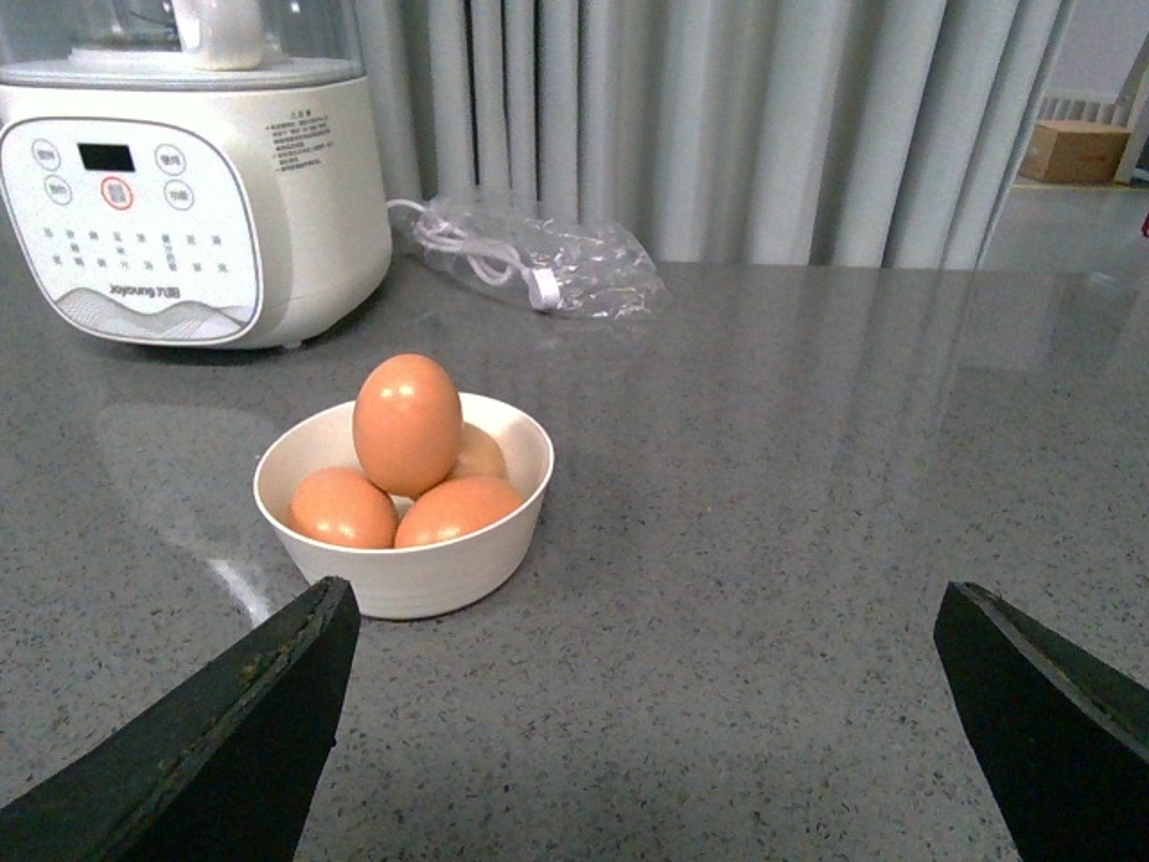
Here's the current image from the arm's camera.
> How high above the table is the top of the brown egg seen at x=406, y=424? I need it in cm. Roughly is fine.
9 centimeters
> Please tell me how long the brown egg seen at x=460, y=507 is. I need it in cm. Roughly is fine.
5 centimeters
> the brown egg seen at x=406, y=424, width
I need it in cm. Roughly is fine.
4 centimeters
